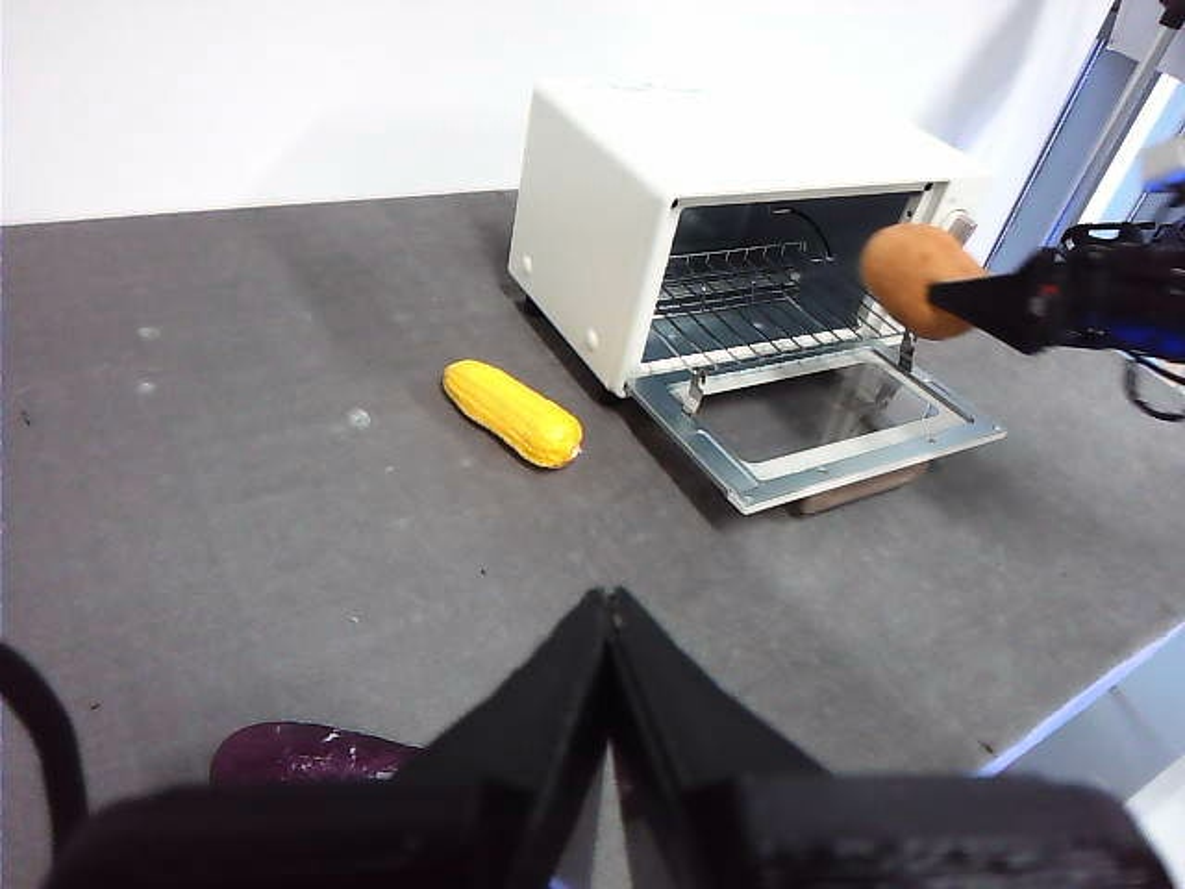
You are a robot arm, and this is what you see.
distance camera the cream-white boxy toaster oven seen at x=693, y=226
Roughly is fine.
0.81m.
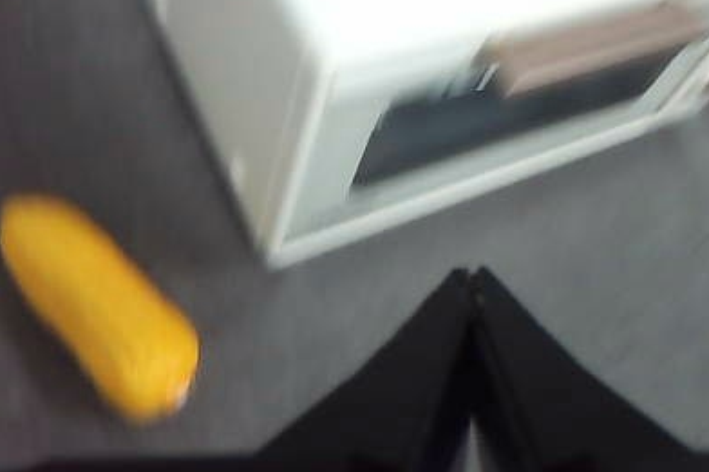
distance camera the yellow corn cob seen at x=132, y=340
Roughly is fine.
0.40m.
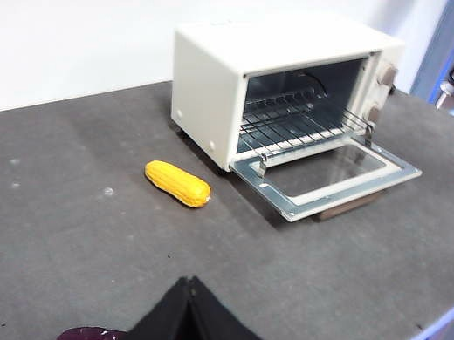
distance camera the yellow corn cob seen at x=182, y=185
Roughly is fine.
0.62m.
